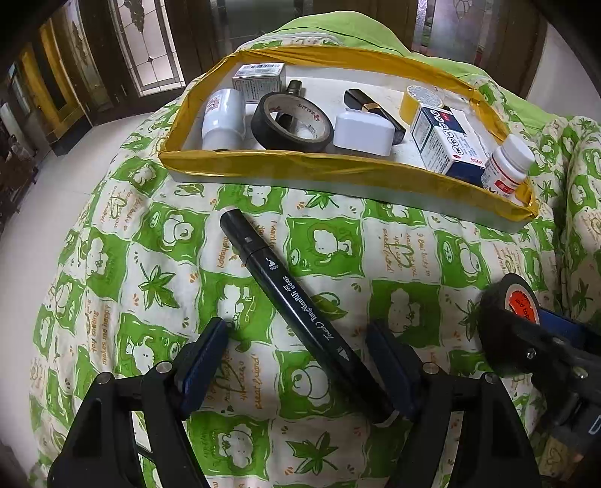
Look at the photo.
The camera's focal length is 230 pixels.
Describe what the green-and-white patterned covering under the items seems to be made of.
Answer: It seems to be made of printed fabric.
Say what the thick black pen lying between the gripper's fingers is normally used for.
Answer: Writing or marking
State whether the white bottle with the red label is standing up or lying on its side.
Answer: Standing up
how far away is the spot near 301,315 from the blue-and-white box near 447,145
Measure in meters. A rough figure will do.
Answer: 0.15m.
